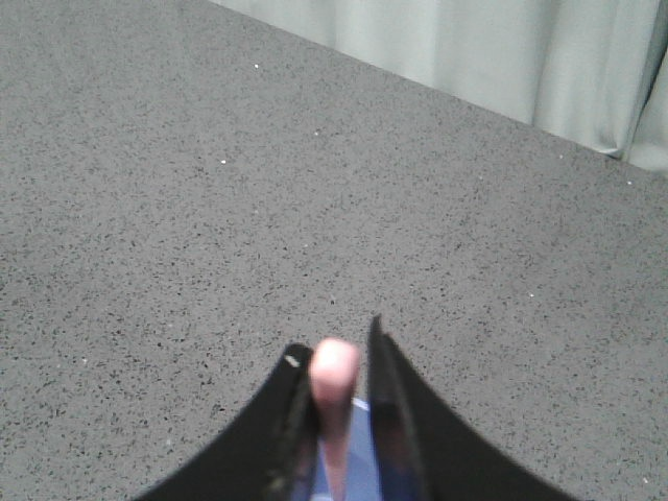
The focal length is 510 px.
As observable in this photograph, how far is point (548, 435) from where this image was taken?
319 millimetres

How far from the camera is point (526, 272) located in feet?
1.325

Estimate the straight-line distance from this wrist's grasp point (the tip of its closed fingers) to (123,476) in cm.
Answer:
24.4

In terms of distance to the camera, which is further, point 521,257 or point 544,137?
point 544,137

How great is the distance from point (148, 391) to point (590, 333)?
0.305m

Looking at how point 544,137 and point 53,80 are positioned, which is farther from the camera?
point 53,80

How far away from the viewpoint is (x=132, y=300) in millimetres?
379

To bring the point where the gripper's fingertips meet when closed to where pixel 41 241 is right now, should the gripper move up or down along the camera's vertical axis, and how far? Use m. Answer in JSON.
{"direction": "up", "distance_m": 0.029}

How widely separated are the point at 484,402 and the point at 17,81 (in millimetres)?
567

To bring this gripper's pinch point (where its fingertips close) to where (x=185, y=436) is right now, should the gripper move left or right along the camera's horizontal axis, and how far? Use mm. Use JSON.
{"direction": "left", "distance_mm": 91}

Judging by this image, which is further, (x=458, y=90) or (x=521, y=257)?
(x=458, y=90)

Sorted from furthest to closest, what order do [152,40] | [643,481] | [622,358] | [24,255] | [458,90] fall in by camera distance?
1. [152,40]
2. [458,90]
3. [24,255]
4. [622,358]
5. [643,481]

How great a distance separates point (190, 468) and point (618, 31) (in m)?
0.468

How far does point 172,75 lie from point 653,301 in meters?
0.512

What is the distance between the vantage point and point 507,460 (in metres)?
0.069

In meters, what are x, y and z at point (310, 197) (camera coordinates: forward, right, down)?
(0.454, -0.018, -0.036)

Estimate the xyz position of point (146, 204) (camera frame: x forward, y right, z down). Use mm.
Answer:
(444, -158, -30)

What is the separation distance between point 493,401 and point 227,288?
202 millimetres

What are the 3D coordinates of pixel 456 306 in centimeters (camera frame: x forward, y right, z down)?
(38.2, 9.3, 5.0)

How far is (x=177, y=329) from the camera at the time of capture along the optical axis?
364mm

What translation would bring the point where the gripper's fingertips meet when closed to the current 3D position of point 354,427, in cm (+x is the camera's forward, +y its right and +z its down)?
(11.5, 0.8, 5.3)

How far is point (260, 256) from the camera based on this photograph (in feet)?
1.342

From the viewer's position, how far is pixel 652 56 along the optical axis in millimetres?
415

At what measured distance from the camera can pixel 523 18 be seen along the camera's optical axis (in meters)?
0.461

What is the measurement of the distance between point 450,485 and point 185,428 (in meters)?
0.289

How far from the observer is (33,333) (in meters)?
0.359

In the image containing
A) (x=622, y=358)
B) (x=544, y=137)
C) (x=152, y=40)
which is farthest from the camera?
(x=152, y=40)
